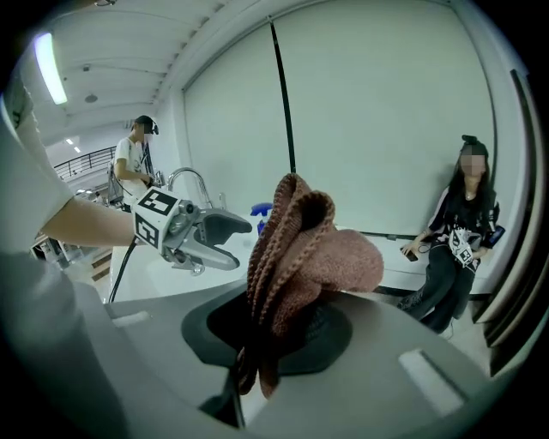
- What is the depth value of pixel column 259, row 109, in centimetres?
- Around 94.8 centimetres.
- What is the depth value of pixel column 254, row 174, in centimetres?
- Around 124.7 centimetres.
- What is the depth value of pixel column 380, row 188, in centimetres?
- Around 72.9 centimetres.
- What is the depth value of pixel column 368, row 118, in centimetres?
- Around 59.8 centimetres.
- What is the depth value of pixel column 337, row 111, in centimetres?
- Around 67.4 centimetres.
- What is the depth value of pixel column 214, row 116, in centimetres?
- Around 124.1 centimetres.
